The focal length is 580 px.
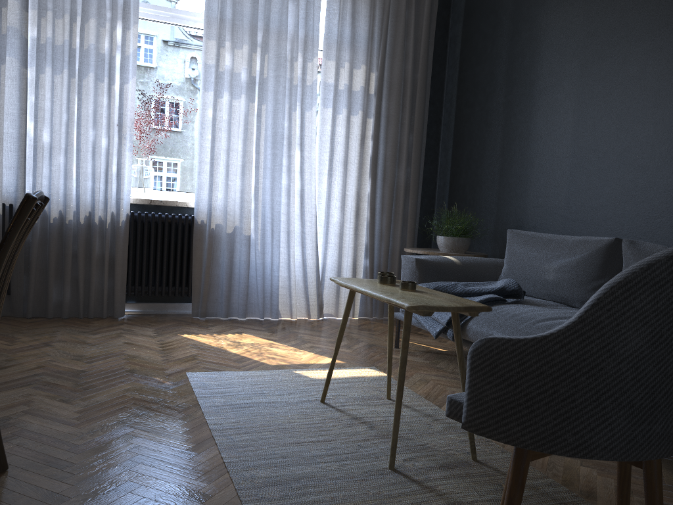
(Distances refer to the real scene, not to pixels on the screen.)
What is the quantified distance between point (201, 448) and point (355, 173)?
3.01m

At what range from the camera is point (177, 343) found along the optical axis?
134 inches

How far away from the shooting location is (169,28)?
14.3 ft

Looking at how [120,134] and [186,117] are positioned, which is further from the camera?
[186,117]

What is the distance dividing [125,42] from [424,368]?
9.36ft

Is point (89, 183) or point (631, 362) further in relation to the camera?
point (89, 183)

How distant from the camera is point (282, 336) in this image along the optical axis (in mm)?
3812

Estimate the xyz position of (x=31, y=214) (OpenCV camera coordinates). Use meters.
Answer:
(-0.76, -0.12, 1.45)

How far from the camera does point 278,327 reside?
162 inches

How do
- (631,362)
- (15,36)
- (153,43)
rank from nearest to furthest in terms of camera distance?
(631,362)
(15,36)
(153,43)

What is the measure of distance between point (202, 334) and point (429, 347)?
1.46 m

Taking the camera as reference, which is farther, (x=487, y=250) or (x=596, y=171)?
(x=487, y=250)

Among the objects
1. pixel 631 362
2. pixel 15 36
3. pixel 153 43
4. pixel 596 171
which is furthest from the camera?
pixel 153 43

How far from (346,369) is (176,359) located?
0.90m

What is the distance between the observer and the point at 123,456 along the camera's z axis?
1854mm

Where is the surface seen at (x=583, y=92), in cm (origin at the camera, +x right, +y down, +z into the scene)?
(149, -102, 351)

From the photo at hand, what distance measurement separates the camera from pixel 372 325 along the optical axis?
4.43m

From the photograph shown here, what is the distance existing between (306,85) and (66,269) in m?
2.12

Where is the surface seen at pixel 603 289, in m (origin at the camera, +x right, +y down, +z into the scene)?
(0.52, 0.05, 1.14)

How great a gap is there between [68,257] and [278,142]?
1.65 metres

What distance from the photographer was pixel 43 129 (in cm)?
374

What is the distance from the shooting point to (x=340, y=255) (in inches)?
180

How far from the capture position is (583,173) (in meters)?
3.49
